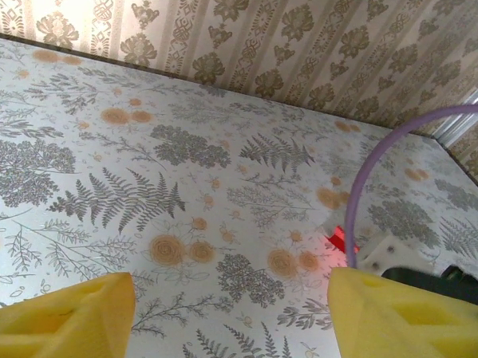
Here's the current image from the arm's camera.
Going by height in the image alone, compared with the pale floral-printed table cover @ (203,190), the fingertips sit lower.
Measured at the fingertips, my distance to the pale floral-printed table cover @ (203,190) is 34 centimetres.
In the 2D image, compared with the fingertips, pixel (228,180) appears higher.
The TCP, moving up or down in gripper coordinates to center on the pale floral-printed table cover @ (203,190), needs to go 14 centimetres down.
